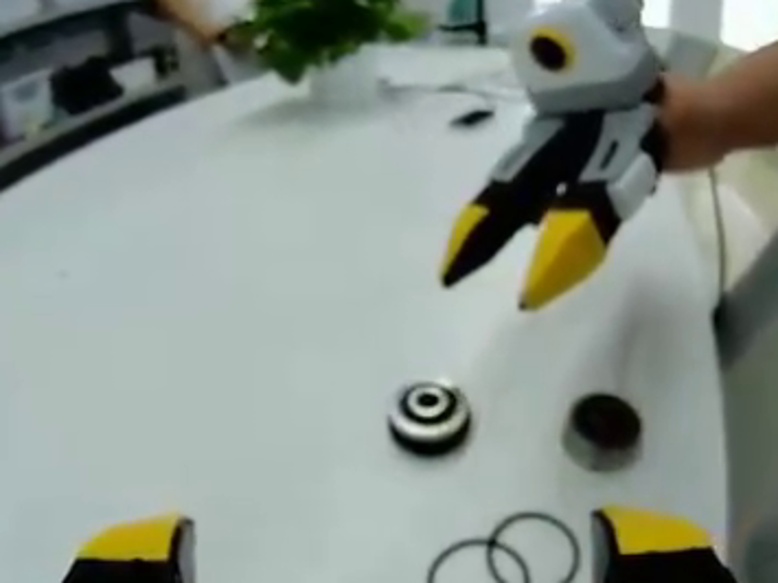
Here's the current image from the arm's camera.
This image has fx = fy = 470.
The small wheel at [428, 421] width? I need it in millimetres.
41 mm
